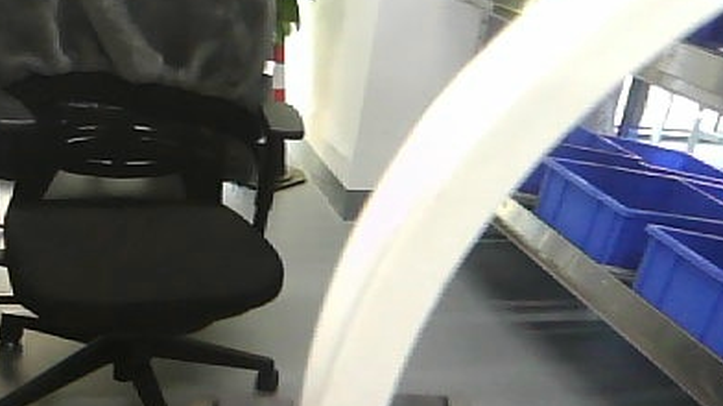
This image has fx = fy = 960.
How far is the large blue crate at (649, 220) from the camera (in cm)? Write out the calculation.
Real span ≈ 38.9 cm
Edge pixels: (539, 205), (713, 230)
Span in the image = √((713 − 539)² + (230 − 205)²) = 176 px
Distance = focal length × real span / span in the image = 960 × 38.9 / 176 = 212.2 cm
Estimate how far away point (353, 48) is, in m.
2.91
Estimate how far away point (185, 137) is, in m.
1.97
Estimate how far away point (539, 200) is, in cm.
236.4
